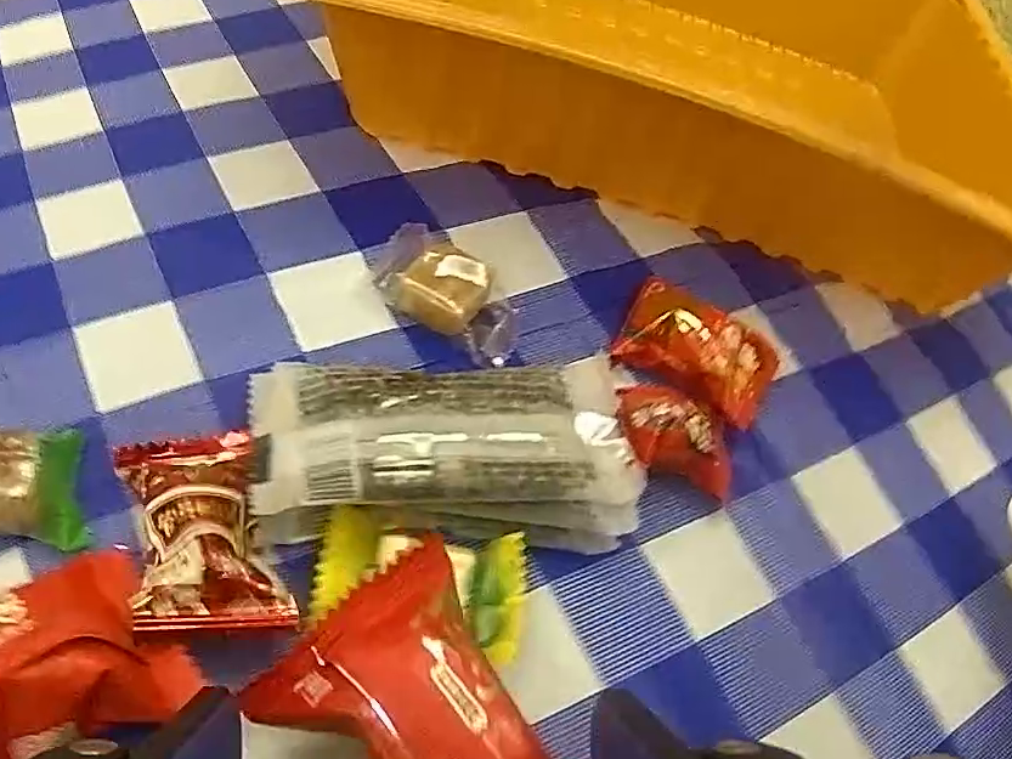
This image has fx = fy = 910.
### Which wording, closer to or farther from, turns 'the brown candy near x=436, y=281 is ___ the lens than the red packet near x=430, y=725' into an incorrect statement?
closer to

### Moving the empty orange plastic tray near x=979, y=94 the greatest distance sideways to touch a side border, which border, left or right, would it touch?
left

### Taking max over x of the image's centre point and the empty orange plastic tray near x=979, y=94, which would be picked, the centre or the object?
the object

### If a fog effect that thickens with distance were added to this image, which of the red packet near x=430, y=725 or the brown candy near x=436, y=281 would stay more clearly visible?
the red packet

